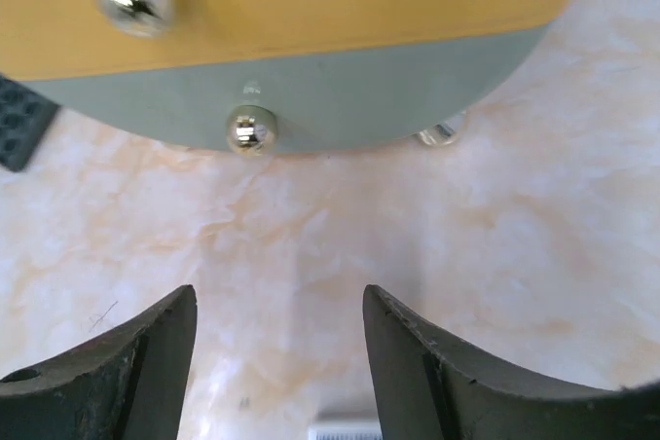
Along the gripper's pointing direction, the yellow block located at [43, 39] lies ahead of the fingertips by 7 cm.
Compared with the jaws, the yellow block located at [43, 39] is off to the left.
